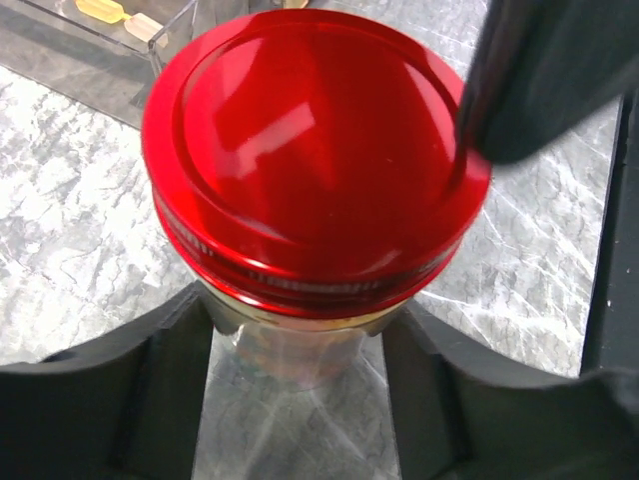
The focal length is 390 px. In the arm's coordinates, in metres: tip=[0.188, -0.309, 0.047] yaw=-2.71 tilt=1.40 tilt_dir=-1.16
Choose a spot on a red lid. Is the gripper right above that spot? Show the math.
Red lid: at (312, 192)
Spot straight below the gripper: (302, 289)
Error right in the picture: about -0.007 m (measured in the arm's xy plane; from this camera angle, the point appears right of the landing spot)
Error up in the picture: about -0.022 m (measured in the arm's xy plane; from this camera angle, the point appears above the landing spot)
Picture right, in the arm's axes = (cos(yaw), sin(yaw)) = (cos(-2.71), sin(-2.71)) = (-0.908, -0.418)
Picture up, in the arm's axes = (-sin(yaw), cos(yaw)) = (0.418, -0.908)
Move = error right * picture right + error up * picture up = -0.007 * (-0.908, -0.418) + (-0.022) * (0.418, -0.908) = (-0.003, 0.023) m
Goal = tip + move = (0.188, -0.309) + (-0.003, 0.023) = (0.185, -0.286) m
Length of the move = sqrt((-0.003)^2 + 0.023^2) = 0.023 m
Lined up (within 0.02 m)? 0.023 >= 0.02, so no
